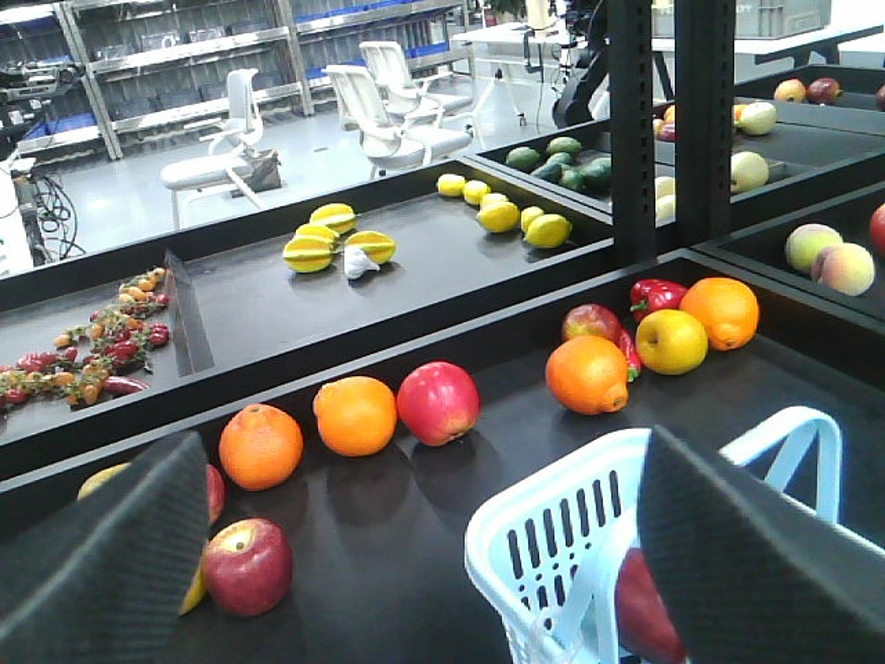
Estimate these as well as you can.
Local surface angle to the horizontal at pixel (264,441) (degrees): 51
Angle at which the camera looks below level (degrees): 29
